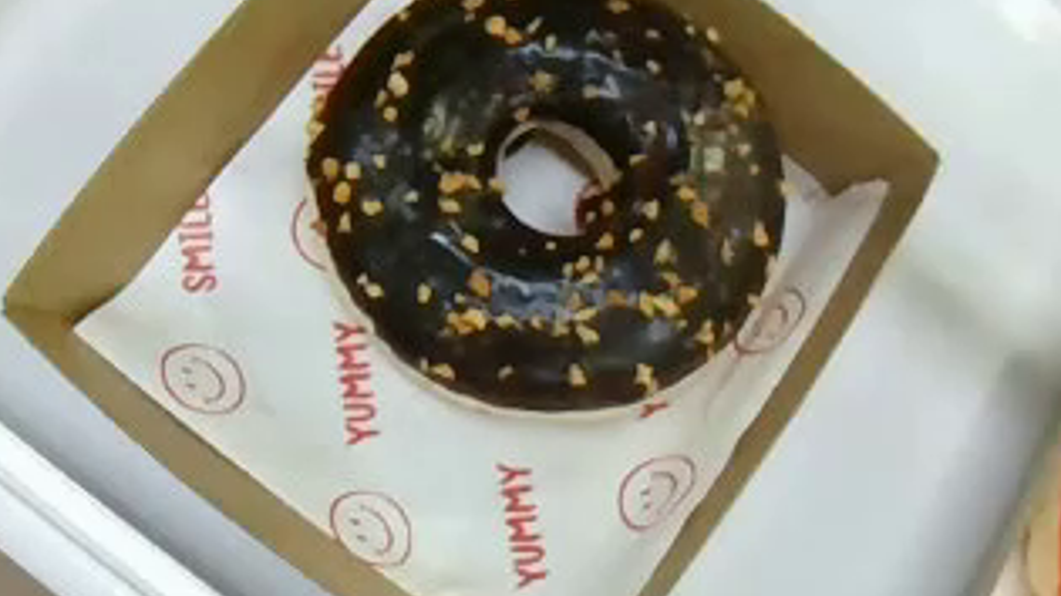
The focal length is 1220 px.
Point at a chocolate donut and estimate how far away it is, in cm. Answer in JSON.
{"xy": [517, 318], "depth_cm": 21.6}
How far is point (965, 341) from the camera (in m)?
0.268
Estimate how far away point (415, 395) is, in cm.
24.5
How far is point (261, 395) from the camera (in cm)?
24.0
